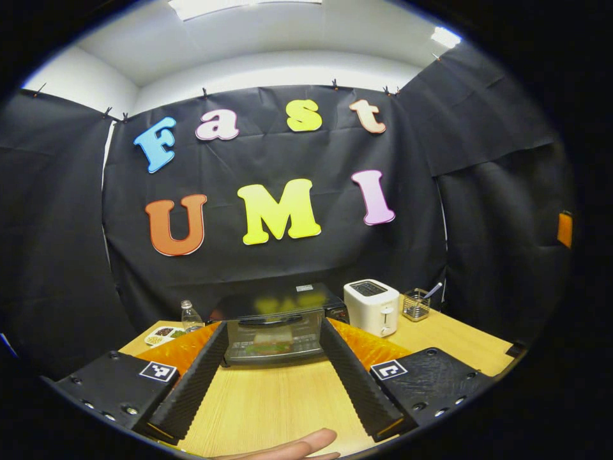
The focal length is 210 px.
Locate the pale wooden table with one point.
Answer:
(272, 403)

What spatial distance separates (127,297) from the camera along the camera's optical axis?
66.2 cm

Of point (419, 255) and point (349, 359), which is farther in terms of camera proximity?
point (419, 255)

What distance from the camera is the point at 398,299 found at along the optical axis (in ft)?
1.597

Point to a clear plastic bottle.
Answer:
(190,315)

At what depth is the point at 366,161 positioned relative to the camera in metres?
0.965

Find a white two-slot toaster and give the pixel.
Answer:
[373, 306]

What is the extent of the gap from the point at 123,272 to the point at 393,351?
1.123 metres

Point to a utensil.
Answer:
(417,305)

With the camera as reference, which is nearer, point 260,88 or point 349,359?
point 349,359

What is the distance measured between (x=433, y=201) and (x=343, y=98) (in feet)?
2.794

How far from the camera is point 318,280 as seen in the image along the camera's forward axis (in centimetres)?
88.3

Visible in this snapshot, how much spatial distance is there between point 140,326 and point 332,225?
3.760ft

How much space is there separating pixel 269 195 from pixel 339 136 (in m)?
0.536

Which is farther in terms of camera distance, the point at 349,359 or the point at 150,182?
the point at 150,182

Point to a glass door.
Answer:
(272,322)

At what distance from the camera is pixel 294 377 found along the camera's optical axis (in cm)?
37.0

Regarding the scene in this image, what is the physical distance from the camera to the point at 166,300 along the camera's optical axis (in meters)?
0.738

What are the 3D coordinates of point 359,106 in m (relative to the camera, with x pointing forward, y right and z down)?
(0.976, 0.348, -0.822)

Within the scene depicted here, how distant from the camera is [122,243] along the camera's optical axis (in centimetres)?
68.7

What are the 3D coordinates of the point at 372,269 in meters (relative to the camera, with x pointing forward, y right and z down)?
(0.918, 0.317, 0.206)

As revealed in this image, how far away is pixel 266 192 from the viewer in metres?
0.909
